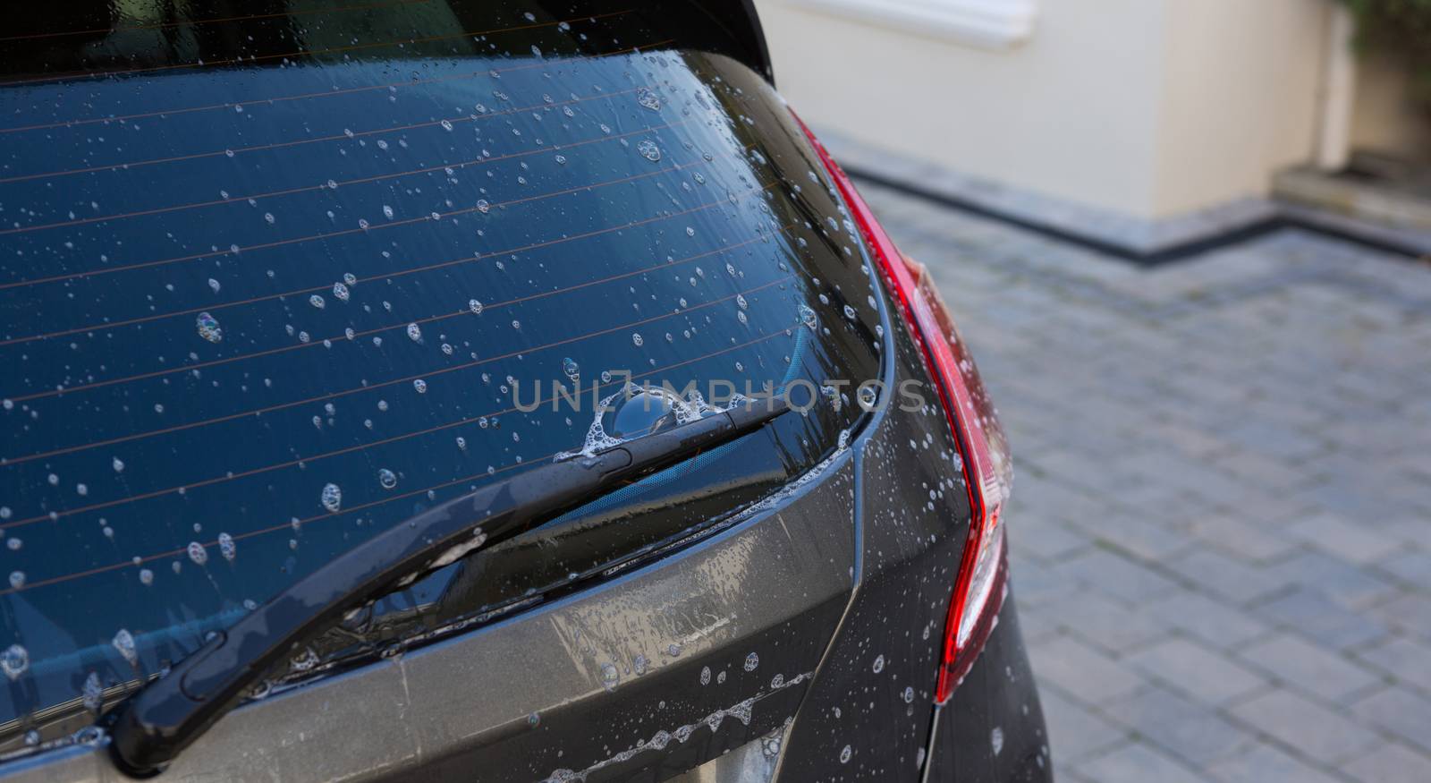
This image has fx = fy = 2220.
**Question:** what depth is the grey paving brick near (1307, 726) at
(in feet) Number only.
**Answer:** 11.8

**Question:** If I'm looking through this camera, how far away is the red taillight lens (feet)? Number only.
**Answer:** 8.0

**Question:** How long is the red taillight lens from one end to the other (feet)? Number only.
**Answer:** 2.1

